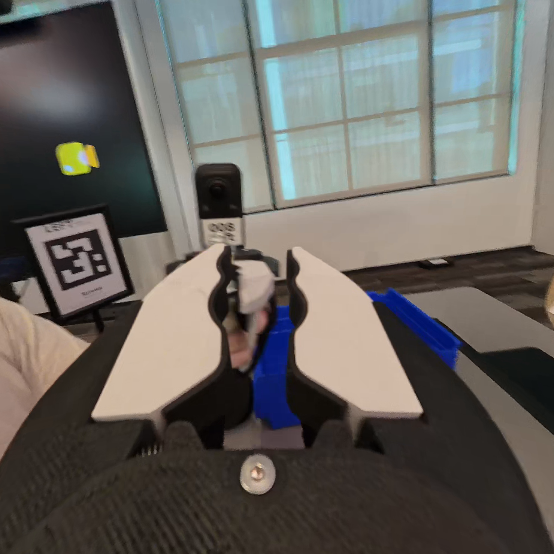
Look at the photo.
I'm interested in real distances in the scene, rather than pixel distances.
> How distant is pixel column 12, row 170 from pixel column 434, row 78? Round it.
~3.2 m
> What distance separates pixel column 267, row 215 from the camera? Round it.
~2.9 m
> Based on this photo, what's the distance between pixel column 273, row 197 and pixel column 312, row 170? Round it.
~0.5 m
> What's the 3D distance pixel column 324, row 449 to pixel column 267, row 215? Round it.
~2.9 m
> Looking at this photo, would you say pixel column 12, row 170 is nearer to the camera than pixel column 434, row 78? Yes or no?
Yes
